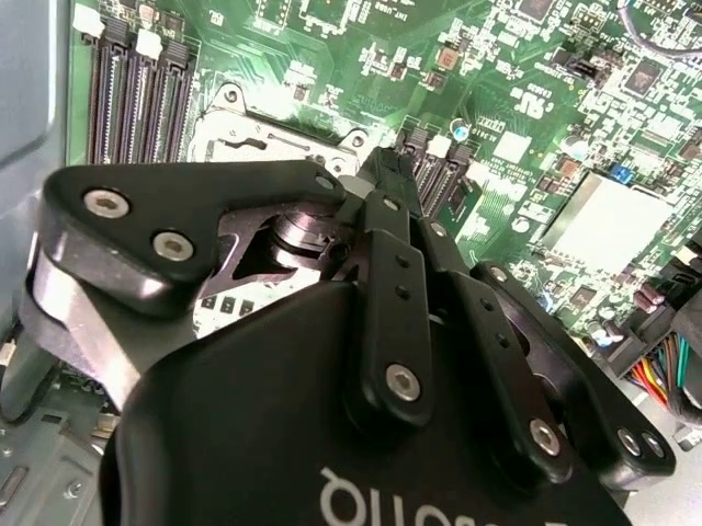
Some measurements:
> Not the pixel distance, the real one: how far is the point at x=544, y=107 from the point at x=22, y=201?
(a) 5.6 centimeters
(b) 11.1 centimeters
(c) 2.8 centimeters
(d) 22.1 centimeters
d
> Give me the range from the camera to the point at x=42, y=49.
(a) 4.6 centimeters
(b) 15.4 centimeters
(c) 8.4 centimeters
b
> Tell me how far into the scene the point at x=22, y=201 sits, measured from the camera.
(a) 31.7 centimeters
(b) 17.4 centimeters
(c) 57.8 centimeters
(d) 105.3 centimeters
b
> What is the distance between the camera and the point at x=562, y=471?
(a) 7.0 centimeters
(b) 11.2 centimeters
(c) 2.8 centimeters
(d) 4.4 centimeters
a
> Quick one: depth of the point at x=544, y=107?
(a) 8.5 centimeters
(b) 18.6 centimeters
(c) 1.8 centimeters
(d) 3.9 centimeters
b
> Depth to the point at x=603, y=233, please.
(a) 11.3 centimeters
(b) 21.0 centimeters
b
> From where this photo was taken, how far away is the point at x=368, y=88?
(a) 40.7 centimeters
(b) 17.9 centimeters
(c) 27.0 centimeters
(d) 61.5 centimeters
b
